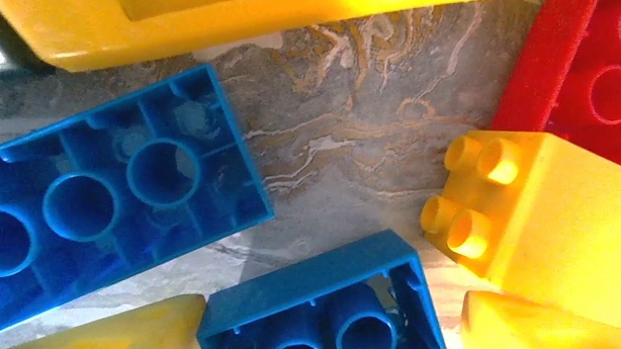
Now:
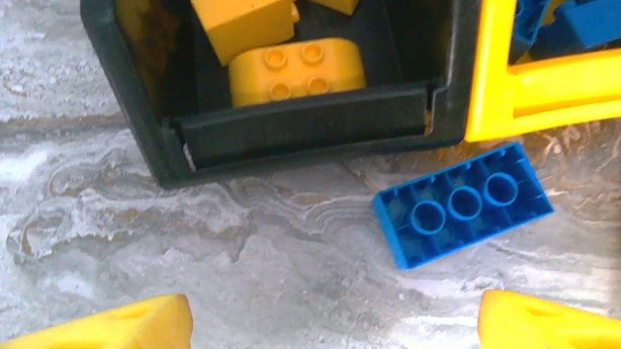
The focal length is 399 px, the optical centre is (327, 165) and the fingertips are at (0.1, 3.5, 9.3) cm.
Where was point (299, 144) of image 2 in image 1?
out of view
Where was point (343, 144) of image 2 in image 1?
out of view
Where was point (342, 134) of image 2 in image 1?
out of view
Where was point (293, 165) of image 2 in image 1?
out of view
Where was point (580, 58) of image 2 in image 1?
out of view
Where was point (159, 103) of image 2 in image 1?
out of view
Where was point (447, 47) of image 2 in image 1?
out of view
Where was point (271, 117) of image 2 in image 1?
out of view
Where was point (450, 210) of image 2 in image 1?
[49, 223]
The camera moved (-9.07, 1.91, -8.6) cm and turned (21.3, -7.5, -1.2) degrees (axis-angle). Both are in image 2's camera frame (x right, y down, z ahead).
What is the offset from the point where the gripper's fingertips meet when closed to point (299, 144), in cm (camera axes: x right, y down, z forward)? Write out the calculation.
In image 1: out of view, so can't triangulate
Estimated depth ≈ 14.9 cm
Right of the camera = (x - centre x) · depth / focal length = (299 - 327) · 14.9 / 399 = -1.0 cm
Down from the camera = (y - centre y) · depth / focal length = (144 - 165) · 14.9 / 399 = -0.8 cm
Offset = (right, down, depth) - fingertips = (-1.0, -0.8, 14.9) - (0.1, 3.5, 9.3) = (-1.1, -4.3, 5.6) cm
Is that point where the fingertips would close? no
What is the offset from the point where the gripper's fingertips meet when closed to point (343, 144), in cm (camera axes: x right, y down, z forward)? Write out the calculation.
In image 1: out of view, so can't triangulate
Estimated depth ≈ 15.1 cm
Right of the camera = (x - centre x) · depth / focal length = (343 - 327) · 15.1 / 399 = 0.6 cm
Down from the camera = (y - centre y) · depth / focal length = (144 - 165) · 15.1 / 399 = -0.8 cm
Offset = (right, down, depth) - fingertips = (0.6, -0.8, 15.1) - (0.1, 3.5, 9.3) = (0.5, -4.3, 5.8) cm
Is that point where the fingertips would close? no
